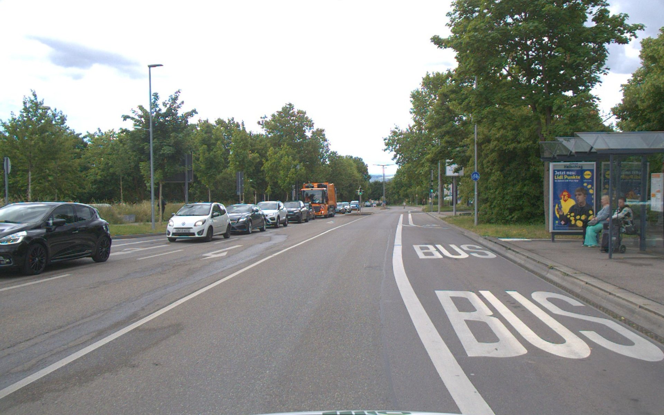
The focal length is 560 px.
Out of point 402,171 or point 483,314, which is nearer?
point 483,314

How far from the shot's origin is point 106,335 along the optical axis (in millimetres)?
6120

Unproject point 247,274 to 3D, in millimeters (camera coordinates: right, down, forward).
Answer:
(-1783, 1330, 11026)

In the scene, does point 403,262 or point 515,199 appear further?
point 515,199

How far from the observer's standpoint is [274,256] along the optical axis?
47.4 feet

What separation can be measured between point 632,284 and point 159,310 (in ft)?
23.5

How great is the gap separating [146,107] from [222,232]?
1244 centimetres

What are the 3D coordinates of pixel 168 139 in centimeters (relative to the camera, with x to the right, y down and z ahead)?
(-923, -336, 3062)

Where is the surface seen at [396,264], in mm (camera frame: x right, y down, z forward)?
(1369, 1321, 12901)

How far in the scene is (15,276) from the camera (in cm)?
1028

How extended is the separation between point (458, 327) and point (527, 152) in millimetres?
21629

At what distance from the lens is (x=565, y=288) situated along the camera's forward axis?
9.20 m

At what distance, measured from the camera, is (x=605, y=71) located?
20.0 m

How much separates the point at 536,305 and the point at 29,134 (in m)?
29.4

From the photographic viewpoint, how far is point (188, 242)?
779 inches

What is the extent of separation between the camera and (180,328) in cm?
648

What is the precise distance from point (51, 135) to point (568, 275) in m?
27.6

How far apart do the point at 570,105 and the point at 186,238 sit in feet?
46.3

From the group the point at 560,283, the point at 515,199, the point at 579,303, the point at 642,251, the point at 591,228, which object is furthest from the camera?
the point at 515,199

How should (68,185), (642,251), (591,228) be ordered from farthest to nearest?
(68,185), (591,228), (642,251)

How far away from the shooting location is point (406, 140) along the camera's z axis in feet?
249

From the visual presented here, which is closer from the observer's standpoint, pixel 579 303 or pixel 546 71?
pixel 579 303

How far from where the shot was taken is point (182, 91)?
30.1 metres
